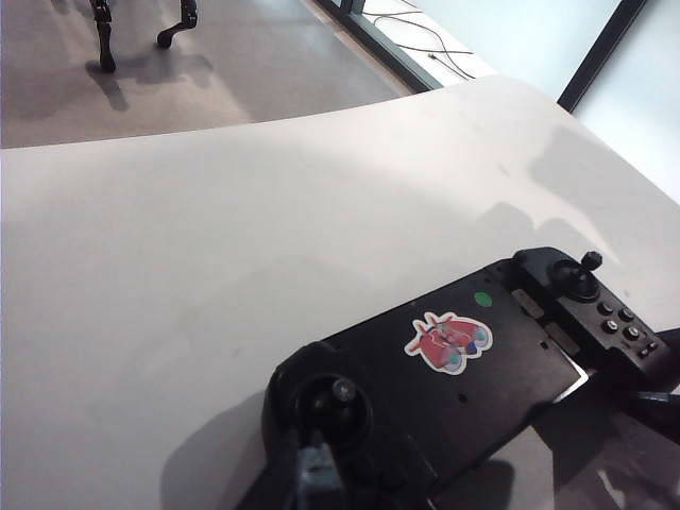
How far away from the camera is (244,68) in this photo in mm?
1704

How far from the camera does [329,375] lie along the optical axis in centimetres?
19.5

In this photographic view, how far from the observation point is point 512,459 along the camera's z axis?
9.61 inches

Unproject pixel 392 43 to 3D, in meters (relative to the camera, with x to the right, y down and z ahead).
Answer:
(0.182, -0.889, 2.018)

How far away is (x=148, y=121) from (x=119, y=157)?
121.8 centimetres

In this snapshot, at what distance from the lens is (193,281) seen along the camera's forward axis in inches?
10.25

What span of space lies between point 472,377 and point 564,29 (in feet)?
4.84

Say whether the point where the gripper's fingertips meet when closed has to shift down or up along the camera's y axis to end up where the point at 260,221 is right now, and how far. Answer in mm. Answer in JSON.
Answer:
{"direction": "up", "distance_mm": 60}

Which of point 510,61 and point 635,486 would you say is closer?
point 635,486

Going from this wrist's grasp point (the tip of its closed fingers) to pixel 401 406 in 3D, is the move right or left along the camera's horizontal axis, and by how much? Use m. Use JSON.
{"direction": "right", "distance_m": 0.032}

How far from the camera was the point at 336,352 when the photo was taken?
21.0 centimetres

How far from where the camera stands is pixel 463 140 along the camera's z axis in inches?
16.85

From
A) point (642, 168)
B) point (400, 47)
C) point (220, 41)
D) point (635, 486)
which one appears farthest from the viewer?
point (400, 47)

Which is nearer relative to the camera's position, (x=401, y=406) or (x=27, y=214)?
(x=401, y=406)

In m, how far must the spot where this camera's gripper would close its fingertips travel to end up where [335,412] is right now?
0.09

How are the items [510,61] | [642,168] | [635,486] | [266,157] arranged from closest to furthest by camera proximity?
[635,486]
[266,157]
[642,168]
[510,61]

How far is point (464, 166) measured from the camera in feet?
1.32

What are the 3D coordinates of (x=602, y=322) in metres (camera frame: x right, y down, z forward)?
(0.139, 0.036, 0.266)

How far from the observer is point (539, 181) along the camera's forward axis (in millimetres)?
419

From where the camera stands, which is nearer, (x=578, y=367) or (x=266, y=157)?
(x=578, y=367)

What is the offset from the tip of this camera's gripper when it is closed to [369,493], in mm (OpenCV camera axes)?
(16, 47, 78)

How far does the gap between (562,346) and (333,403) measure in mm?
143

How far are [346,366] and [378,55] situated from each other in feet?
6.56

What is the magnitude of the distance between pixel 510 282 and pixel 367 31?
6.521 feet

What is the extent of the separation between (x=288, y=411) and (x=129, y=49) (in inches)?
68.58

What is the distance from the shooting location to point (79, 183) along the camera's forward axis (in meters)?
0.28

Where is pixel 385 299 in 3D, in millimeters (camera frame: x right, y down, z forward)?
(22, 26, 289)
